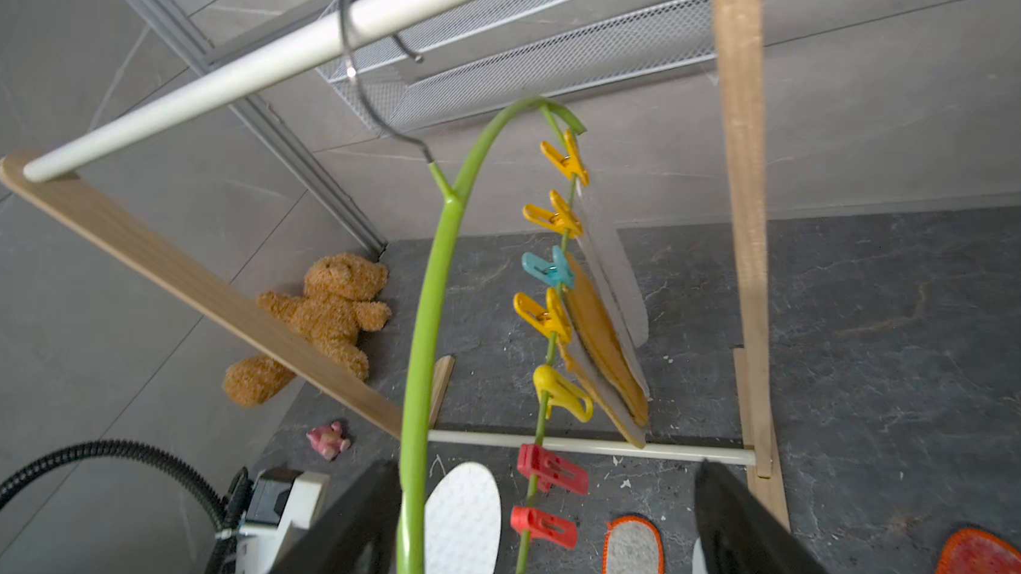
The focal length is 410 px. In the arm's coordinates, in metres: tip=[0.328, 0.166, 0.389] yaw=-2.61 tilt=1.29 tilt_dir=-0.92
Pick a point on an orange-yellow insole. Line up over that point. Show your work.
Orange-yellow insole: at (600, 335)
Going straight down, the gripper lands: below the picture
Gap right in the picture ≈ -0.029 m
Gap up in the picture ≈ 0.161 m
Picture right, in the arm's axes = (cos(yaw), sin(yaw)) = (cos(-2.61), sin(-2.61)) = (-0.862, -0.507)
Picture up, in the arm's axes = (-sin(yaw), cos(yaw)) = (0.507, -0.862)
Move = gap right · picture right + gap up · picture up = -0.029 · (-0.862, -0.507) + 0.161 · (0.507, -0.862) = (0.107, -0.124) m
Goal = tip + move = (0.328, 0.166) + (0.107, -0.124) = (0.435, 0.042) m
Distance to move = √(0.107² + (-0.124)²) = 0.164 m
Lined up already (within 0.02 m)? 0.164 ≥ 0.02, so no
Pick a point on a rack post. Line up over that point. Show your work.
Rack post: at (741, 198)
Going straight down, the gripper lands: below the picture
Gap right in the picture ≈ 0.071 m
Gap up in the picture ≈ 0.094 m
Picture right, in the arm's axes = (cos(yaw), sin(yaw)) = (cos(-2.61), sin(-2.61)) = (-0.862, -0.507)
Picture up, in the arm's axes = (-sin(yaw), cos(yaw)) = (0.507, -0.862)
Move = gap right · picture right + gap up · picture up = 0.071 · (-0.862, -0.507) + 0.094 · (0.507, -0.862) = (-0.014, -0.117) m
Goal = tip + move = (0.328, 0.166) + (-0.014, -0.117) = (0.314, 0.049) m
Distance to move = √((-0.014)² + (-0.117)²) = 0.118 m
Lined up already (within 0.02 m)? 0.118 ≥ 0.02, so no
